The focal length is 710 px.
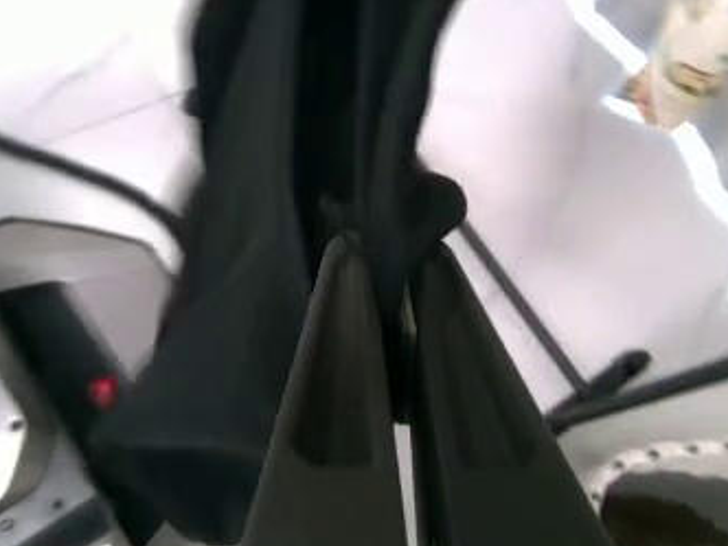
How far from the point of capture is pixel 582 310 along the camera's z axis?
1.168 metres

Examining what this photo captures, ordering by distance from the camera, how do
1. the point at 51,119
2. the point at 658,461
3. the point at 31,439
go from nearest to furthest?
the point at 31,439 → the point at 658,461 → the point at 51,119

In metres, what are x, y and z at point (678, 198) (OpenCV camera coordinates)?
(0.557, -0.133, 1.291)

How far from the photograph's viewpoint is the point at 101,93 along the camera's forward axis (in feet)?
3.463

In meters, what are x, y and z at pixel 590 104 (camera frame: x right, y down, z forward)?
(0.410, -0.308, 1.312)

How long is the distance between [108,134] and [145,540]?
2.035 ft

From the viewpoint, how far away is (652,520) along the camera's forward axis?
97.5 centimetres

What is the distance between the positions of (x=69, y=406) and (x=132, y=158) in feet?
1.551

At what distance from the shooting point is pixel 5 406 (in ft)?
1.518

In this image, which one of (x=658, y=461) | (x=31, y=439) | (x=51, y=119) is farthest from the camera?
(x=51, y=119)

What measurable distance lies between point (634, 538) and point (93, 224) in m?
0.880

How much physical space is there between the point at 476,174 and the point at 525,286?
204 millimetres

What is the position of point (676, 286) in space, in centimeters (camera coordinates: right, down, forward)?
(52.6, 2.2, 123.0)

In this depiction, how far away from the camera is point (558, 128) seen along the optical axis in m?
1.276

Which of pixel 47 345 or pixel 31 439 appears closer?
pixel 31 439

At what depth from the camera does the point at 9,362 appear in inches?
19.11

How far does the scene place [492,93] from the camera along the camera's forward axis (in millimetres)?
1263

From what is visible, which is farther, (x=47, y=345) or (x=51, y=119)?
(x=51, y=119)

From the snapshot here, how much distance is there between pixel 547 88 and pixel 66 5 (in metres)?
0.832

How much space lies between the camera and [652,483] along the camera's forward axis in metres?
0.841

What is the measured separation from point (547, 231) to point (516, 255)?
2.98 inches

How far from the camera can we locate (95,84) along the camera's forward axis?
1058 mm
